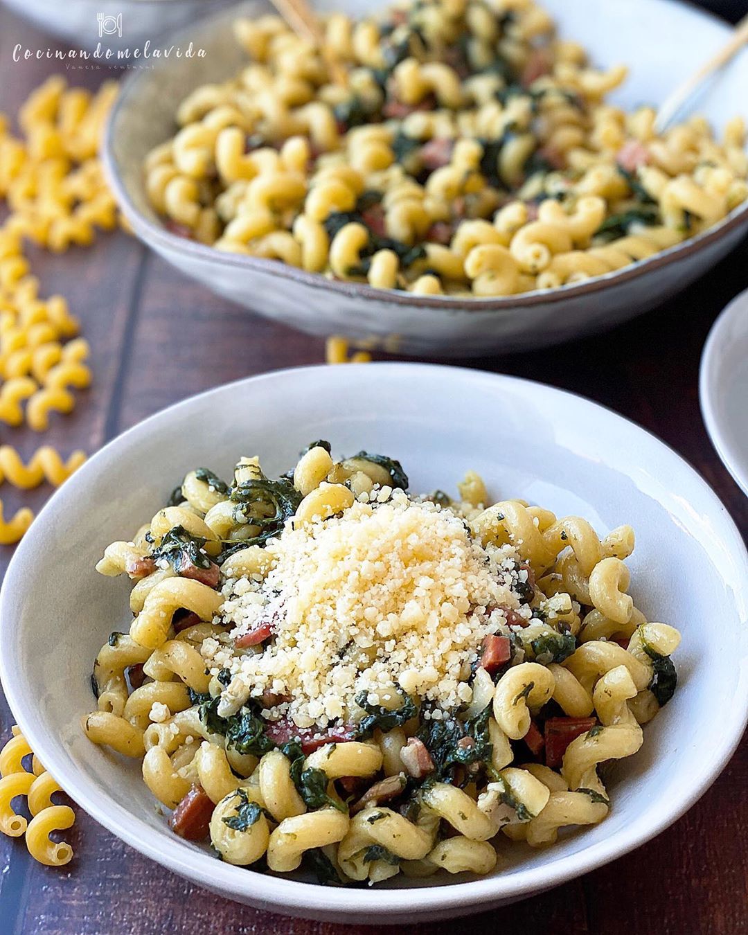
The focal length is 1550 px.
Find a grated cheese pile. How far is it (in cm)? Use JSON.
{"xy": [366, 613], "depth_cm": 39.4}
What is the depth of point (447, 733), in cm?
38.8
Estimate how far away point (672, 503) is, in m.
0.437
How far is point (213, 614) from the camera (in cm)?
41.5
